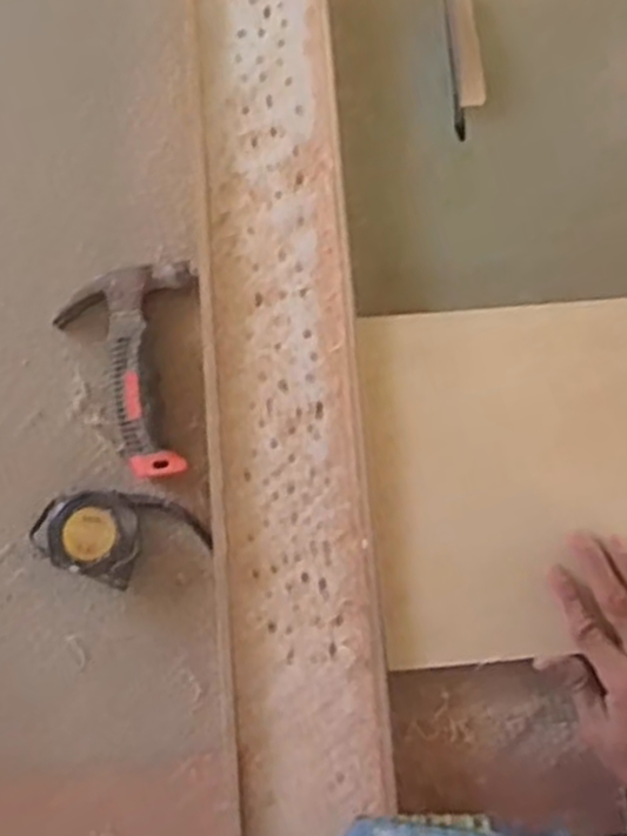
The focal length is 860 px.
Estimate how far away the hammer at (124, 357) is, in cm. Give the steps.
Edge pixels: (155, 263), (144, 481)
Physical size across the line of sight ≈ 16.4 cm
Size in pixels = sqrt((155 - 144)^2 + (481 - 263)^2) = 218 px
Distance from the camera = focal length * physical size / size in pixels = 860 * 16.4 / 218 = 64.7 cm
